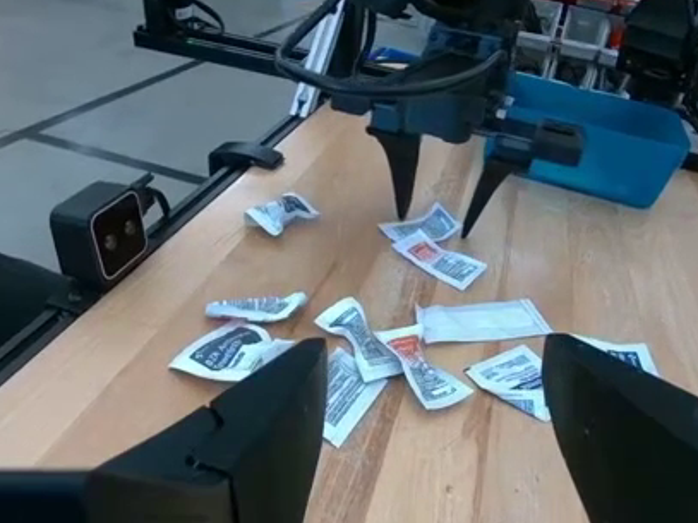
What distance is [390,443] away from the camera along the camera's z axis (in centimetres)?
26.7

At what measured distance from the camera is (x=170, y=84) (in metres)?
2.745

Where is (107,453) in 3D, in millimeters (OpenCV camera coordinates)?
(-105, 84, 250)

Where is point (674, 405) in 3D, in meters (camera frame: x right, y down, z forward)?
(0.043, 0.019, 0.072)

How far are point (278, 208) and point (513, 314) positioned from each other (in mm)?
185

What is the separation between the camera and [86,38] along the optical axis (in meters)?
3.139

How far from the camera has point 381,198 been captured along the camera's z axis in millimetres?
471

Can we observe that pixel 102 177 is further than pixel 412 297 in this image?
Yes

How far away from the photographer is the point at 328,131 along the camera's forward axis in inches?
22.57

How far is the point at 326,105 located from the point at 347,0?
0.376ft

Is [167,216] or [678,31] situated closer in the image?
[167,216]

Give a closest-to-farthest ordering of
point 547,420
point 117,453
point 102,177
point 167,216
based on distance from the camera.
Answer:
point 117,453 < point 547,420 < point 167,216 < point 102,177

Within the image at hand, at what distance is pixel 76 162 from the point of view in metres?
2.017

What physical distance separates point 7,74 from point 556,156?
2882 mm

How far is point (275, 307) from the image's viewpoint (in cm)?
33.2

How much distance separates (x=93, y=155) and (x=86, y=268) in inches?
77.22

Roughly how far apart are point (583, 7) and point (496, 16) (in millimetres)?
1875

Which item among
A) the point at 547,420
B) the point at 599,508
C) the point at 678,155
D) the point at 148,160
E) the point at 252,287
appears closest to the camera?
the point at 599,508

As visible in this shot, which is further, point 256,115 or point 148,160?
point 256,115

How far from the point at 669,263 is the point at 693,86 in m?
0.258

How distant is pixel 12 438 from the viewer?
0.252 m

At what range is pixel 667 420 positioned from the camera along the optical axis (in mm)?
67

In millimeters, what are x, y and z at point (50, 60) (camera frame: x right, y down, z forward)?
(-1451, -980, 2794)
